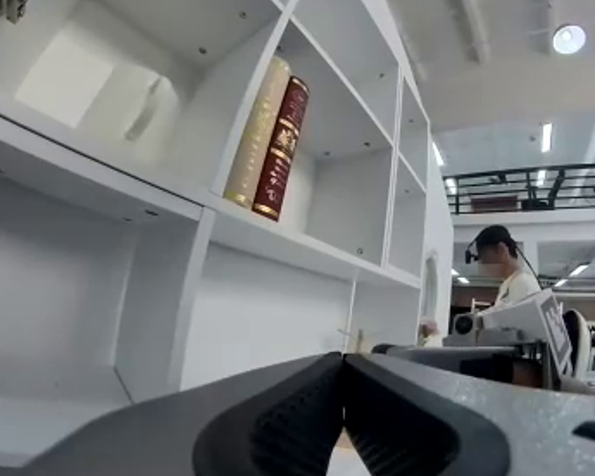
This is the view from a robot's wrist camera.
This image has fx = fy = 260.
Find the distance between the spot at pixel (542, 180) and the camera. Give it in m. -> 3.031 m
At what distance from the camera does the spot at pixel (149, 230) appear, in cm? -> 35.4 cm
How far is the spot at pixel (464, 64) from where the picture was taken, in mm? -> 3715 mm
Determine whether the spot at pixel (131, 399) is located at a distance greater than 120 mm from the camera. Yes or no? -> yes
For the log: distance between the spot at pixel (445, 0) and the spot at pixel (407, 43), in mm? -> 1062 mm
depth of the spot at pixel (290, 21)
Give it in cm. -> 33.1 cm
